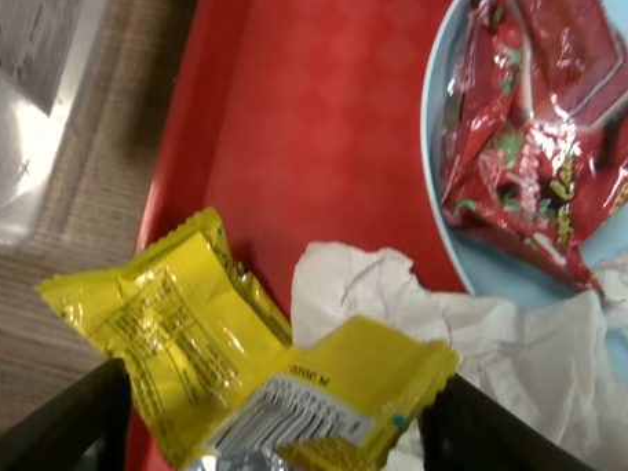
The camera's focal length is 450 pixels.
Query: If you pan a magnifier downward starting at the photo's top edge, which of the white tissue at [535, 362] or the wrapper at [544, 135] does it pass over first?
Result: the wrapper
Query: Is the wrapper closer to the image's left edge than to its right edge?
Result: no
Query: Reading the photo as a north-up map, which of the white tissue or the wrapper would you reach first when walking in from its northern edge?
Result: the wrapper
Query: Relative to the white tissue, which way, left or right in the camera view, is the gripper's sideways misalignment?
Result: left
